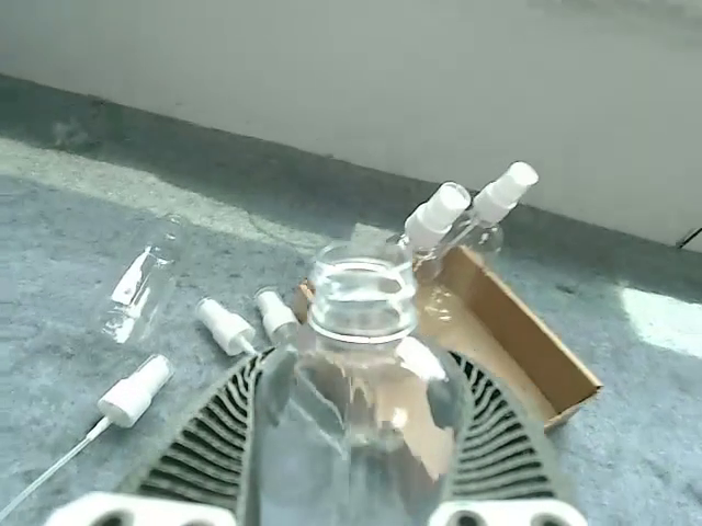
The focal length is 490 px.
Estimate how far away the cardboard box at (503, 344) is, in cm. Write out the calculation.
Physical size: about 12.4 cm
Edges: (450, 297), (577, 408)
Apparent size = sqrt((577 - 450)^2 + (408 - 297)^2) = 169 px
Distance = focal length * physical size / apparent size = 490 * 12.4 / 169 = 36.0 cm
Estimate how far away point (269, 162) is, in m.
0.494
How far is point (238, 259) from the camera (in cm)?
39.0
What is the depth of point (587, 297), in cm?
46.2
